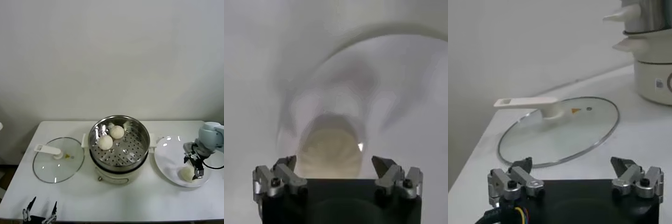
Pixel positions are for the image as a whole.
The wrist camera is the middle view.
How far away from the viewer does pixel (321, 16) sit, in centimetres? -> 26.2 cm
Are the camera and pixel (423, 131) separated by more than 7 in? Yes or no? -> yes
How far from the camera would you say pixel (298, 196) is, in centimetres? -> 14.5 cm
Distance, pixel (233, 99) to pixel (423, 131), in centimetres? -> 26.2 cm
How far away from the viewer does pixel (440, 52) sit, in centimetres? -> 25.4 cm
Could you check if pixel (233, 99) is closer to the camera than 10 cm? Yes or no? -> no
